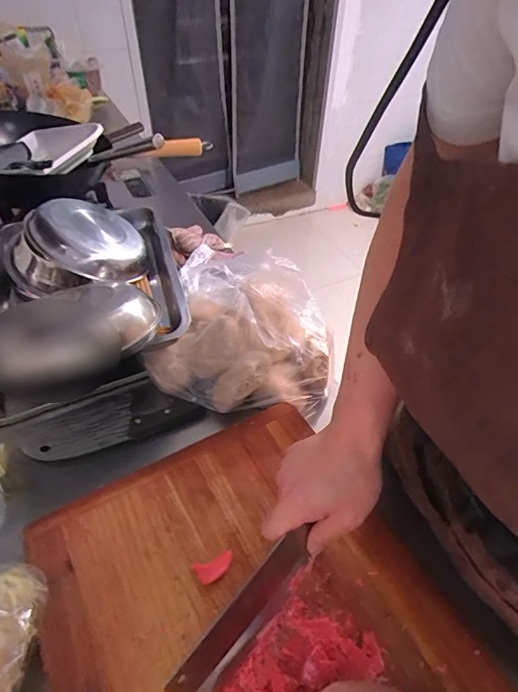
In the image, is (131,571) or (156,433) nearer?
(131,571)

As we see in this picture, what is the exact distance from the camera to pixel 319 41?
1.872m

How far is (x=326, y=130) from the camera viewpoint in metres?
2.128

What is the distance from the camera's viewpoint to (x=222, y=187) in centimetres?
223.3

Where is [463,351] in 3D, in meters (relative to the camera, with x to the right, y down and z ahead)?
(0.106, 0.003, 0.216)

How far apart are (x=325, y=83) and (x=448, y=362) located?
7.045 ft

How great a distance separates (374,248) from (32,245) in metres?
0.508

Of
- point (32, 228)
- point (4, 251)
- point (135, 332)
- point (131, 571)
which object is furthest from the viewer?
point (4, 251)

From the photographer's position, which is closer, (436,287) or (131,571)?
(436,287)

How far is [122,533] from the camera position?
446 millimetres

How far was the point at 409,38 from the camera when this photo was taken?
202.1 centimetres

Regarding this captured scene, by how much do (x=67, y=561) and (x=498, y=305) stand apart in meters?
0.453

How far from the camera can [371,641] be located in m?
0.379

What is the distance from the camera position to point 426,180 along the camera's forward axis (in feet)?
0.811

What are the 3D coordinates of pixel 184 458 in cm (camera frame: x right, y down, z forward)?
(-9.1, 13.7, 50.9)

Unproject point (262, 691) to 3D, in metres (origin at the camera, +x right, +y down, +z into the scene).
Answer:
(0.003, 0.294, 0.354)

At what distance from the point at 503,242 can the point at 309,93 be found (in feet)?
7.139

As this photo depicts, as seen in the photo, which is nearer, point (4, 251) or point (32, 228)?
point (32, 228)

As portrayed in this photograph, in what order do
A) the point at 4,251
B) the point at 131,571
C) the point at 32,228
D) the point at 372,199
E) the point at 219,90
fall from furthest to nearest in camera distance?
the point at 372,199 → the point at 219,90 → the point at 4,251 → the point at 32,228 → the point at 131,571

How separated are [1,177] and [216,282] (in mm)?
476

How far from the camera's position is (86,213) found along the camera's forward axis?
0.667 metres

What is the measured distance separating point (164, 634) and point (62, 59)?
1.611 m

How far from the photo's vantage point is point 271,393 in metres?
0.571
